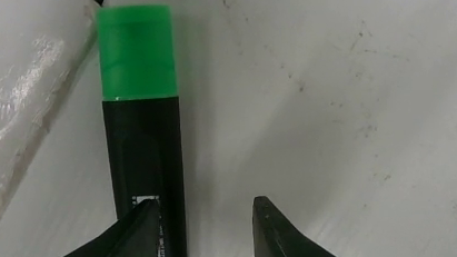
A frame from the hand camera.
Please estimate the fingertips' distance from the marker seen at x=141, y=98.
43mm.

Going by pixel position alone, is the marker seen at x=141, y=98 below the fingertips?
No.

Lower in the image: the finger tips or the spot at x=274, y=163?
The finger tips.

